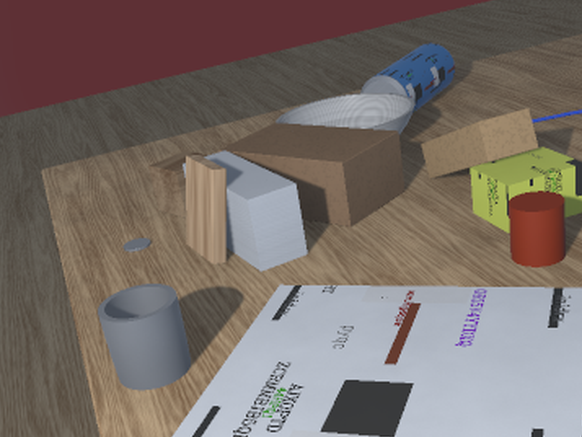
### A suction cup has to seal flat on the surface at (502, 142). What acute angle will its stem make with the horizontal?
Approx. 22 deg.

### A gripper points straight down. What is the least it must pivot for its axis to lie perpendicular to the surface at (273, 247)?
Approx. 90 deg.

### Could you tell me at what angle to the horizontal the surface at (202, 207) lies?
Approx. 78 deg.

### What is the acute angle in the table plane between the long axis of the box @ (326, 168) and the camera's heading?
Approx. 47 deg.

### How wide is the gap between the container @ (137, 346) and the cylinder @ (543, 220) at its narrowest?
Approx. 219 millimetres.

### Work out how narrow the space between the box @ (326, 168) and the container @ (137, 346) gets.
Approx. 193 millimetres.

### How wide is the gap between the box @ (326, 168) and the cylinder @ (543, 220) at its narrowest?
Approx. 132 millimetres.

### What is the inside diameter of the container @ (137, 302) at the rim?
Approx. 39 millimetres.

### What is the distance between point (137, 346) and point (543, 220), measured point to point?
Approx. 261 millimetres.

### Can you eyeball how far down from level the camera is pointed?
Approx. 21 deg.

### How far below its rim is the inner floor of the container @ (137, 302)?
Approx. 43 millimetres.

